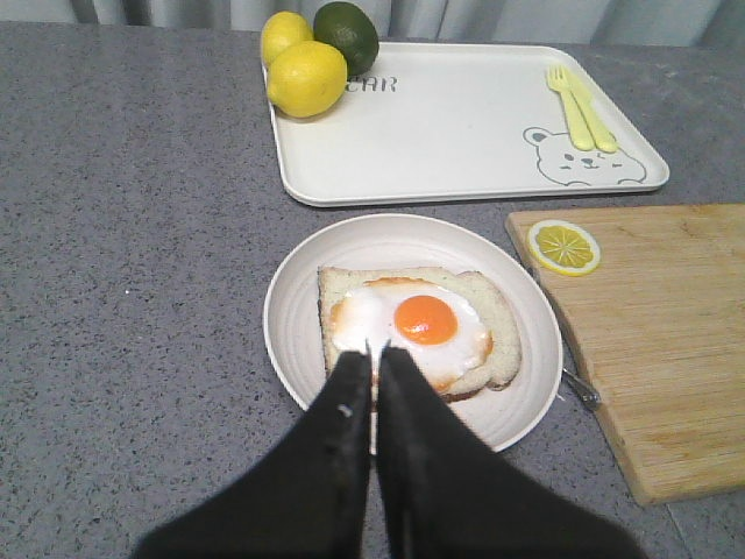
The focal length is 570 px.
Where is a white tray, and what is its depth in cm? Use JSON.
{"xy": [446, 121], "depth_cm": 58.6}
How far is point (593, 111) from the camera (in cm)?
63.0
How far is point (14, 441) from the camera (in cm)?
31.4
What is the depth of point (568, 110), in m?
0.620
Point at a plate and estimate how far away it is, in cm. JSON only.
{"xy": [374, 241], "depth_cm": 44.2}
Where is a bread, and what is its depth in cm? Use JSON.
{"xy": [501, 367], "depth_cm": 37.2}
